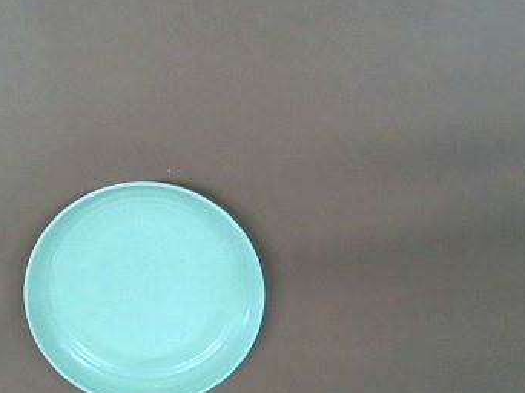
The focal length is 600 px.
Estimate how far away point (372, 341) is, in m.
0.522
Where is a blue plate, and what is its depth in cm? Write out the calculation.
Position in the image: (146, 277)
Edges: (25, 293), (263, 293)
Apparent size = 263 − 25 = 238 px
True size ≈ 19.5 cm
Depth = focal length × true size ÷ apparent size = 600 × 19.5 ÷ 238 = 49.2 cm
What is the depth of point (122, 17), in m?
0.457
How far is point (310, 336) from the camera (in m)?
0.521
